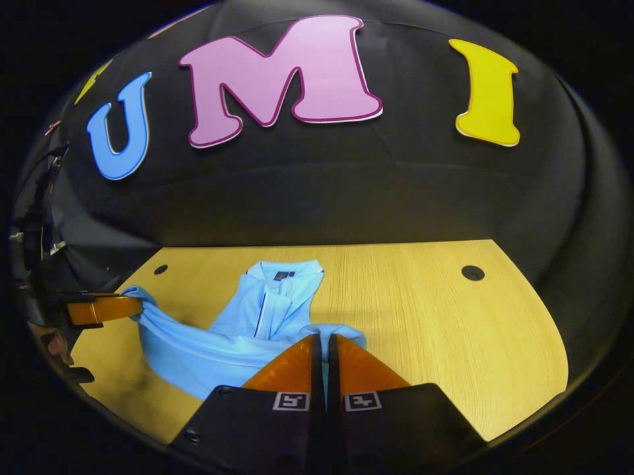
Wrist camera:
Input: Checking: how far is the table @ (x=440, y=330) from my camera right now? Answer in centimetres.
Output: It's roughly 23.8 centimetres from the lens.
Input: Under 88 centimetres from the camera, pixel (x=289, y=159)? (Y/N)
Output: Y
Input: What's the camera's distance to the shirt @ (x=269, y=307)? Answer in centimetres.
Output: Close to 32.5 centimetres.
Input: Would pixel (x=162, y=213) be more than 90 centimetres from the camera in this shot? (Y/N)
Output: N
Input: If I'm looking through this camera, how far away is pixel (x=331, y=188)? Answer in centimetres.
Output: The camera is 40.1 centimetres from pixel (x=331, y=188).
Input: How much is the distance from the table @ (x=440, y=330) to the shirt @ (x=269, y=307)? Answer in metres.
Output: 0.272 metres or so.
